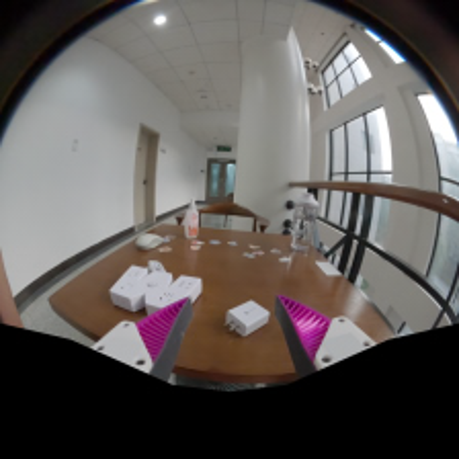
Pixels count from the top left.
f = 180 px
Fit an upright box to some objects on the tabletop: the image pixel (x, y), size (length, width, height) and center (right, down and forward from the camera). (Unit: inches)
- white power adapter: [244, 318], [2.0, 1.7, 1.0], [1.1, 5.4, 9.6] in

